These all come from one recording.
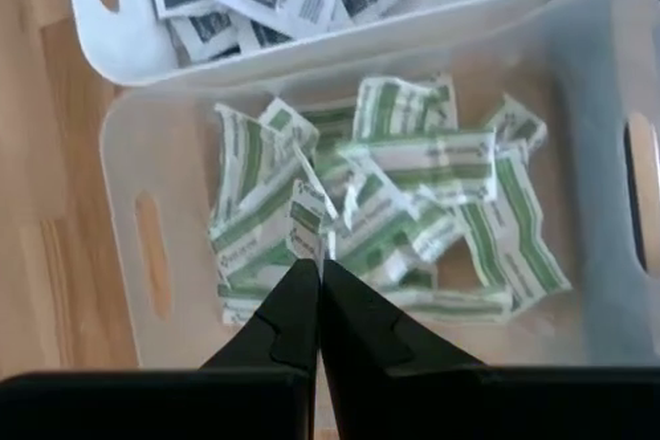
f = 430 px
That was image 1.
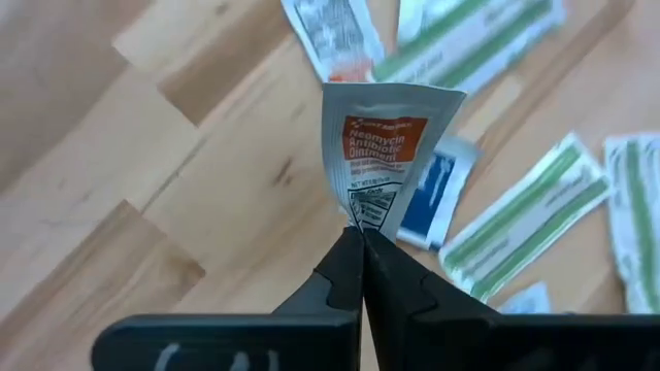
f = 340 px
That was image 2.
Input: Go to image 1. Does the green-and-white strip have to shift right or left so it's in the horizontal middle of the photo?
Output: Left
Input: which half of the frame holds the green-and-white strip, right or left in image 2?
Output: Right
